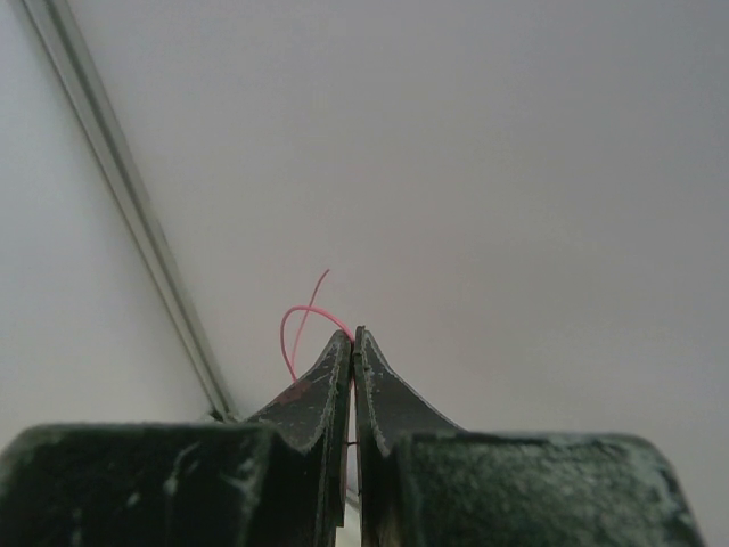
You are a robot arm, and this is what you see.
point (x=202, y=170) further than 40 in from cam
No
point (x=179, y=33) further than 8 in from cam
Yes
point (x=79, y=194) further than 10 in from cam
Yes
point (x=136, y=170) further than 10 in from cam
Yes
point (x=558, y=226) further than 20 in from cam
No
